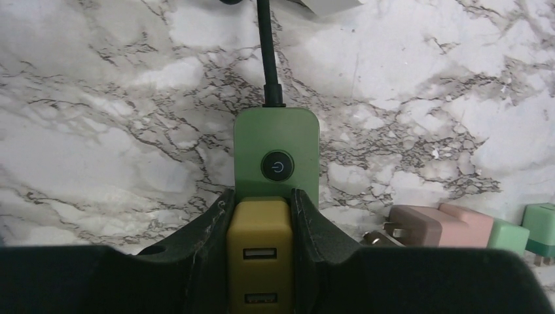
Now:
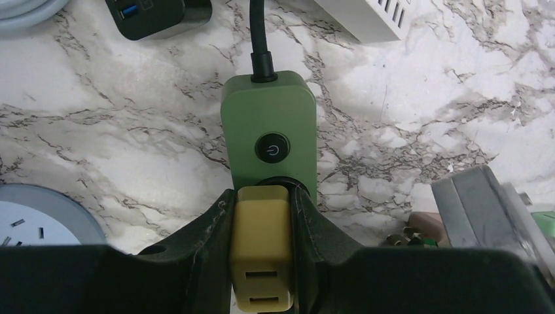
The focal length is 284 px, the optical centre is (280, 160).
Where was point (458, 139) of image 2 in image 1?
[443, 120]
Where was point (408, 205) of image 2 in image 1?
[388, 197]
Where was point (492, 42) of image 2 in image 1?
[477, 8]
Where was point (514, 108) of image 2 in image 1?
[504, 85]
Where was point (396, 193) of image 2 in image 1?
[373, 183]
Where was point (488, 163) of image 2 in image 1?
[477, 148]
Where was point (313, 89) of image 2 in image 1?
hidden
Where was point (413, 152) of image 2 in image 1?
[392, 134]
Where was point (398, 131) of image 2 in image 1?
[373, 109]
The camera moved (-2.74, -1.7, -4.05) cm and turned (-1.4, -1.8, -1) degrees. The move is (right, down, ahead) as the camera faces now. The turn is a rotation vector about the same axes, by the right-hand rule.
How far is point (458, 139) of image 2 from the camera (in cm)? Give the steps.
Same point in image 1: (443, 120)
Lens distortion: small
Corrected for the turn = (443, 120) rotated by (1.4, 1.8, 1) degrees = (456, 115)
Parallax in y = 115 - 139 = -24 px
Pixels from centre = 115 - 160 = -45 px
Depth = (focal length * move down - pixels from centre * move ahead) / parallax = (284 * (-1.7) - (-45) * (-4.05)) / (-24) = (-482.8 - 182.25) / (-24) = -665.05 / (-24) = 27.7 cm
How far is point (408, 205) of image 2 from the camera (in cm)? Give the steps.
Same point in image 1: (388, 197)
Lens distortion: small
Corrected for the turn = (388, 197) rotated by (1.4, 1.8, 1) degrees = (397, 192)
Parallax in y = 192 - 205 = -13 px
Pixels from centre = 192 - 160 = 32 px
Depth = (focal length * move down - pixels from centre * move ahead) / parallax = (284 * (-1.7) - 32 * (-4.05)) / (-13) = (-482.8 - (-129.6)) / (-13) = -353.2 / (-13) = 27.2 cm
